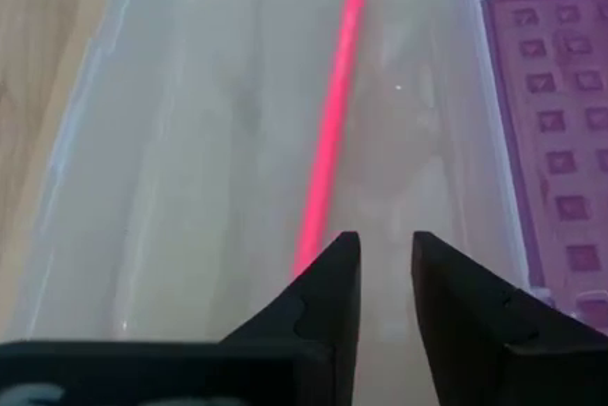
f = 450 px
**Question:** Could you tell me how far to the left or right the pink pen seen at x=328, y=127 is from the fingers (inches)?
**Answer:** left 0.6 inches

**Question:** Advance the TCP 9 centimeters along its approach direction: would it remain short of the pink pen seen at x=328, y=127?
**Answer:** nope

